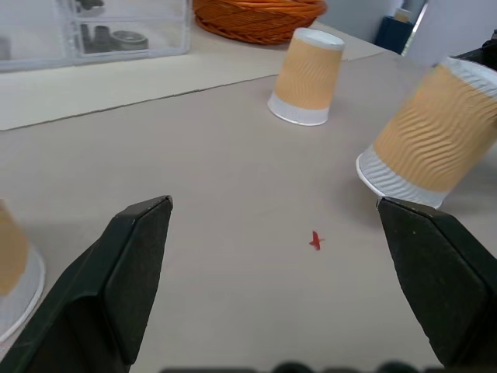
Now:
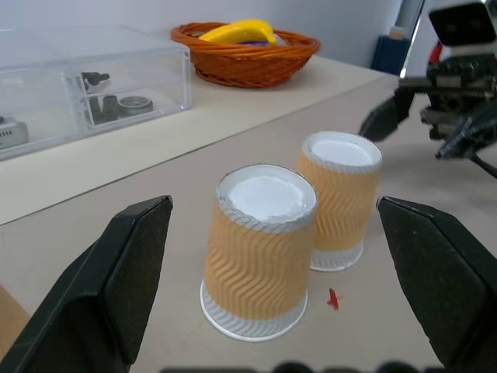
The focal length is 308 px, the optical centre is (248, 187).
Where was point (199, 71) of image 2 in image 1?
[199, 19]
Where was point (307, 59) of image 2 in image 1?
[311, 20]
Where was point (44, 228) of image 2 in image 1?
[25, 146]
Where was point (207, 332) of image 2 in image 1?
[190, 256]
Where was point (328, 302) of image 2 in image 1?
[311, 243]
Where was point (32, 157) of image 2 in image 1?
[13, 77]
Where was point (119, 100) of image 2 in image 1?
[112, 32]
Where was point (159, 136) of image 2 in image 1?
[153, 75]
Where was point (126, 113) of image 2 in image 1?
[119, 47]
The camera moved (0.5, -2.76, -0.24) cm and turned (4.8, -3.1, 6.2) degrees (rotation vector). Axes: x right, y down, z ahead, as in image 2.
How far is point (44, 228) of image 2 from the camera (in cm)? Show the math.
Same point in image 1: (25, 146)
Lens distortion: small
With the camera's turn undone = (25, 146) rotated by (-4.8, 3.1, -6.2) degrees = (49, 195)
Shift in y = 195 − 228 = -33 px
Pixels from centre = 195 − 187 = 8 px
Depth = (focal length × move down − pixels from centre × move ahead) / shift = (308 × (-2.76) − 8 × (-0.24)) / (-33) = (-850.08 − (-1.92)) / (-33) = -848.16 / (-33) = 25.7 cm
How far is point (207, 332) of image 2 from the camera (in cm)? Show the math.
Same point in image 1: (190, 256)
Lens distortion: small
With the camera's turn undone = (190, 256) rotated by (-4.8, 3.1, -6.2) degrees = (215, 288)
Shift in y = 288 − 332 = -44 px
Pixels from centre = 288 − 187 = 101 px
Depth = (focal length × move down − pixels from centre × move ahead) / shift = (308 × (-2.76) − 101 × (-0.24)) / (-44) = (-850.08 − (-24.24)) / (-44) = -825.84 / (-44) = 18.8 cm
